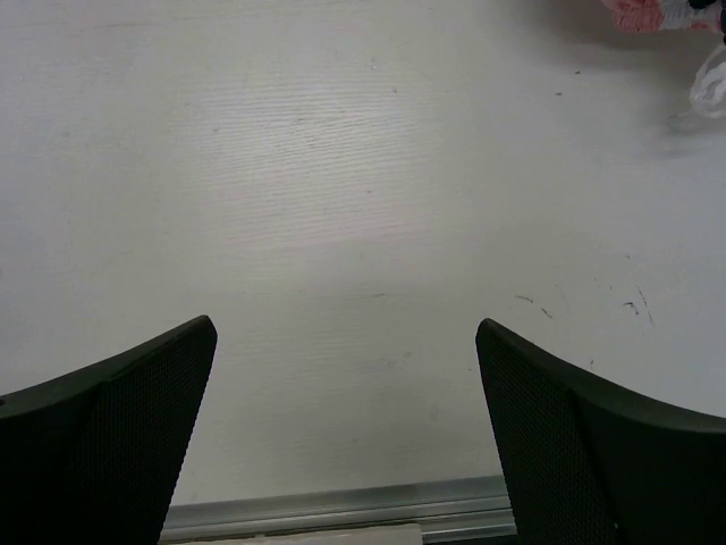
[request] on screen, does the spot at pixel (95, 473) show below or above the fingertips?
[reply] below
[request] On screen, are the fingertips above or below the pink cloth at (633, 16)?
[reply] below
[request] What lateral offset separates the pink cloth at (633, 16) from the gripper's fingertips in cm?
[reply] right by 18.7 cm
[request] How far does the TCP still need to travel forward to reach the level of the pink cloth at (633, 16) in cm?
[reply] 24.5 cm
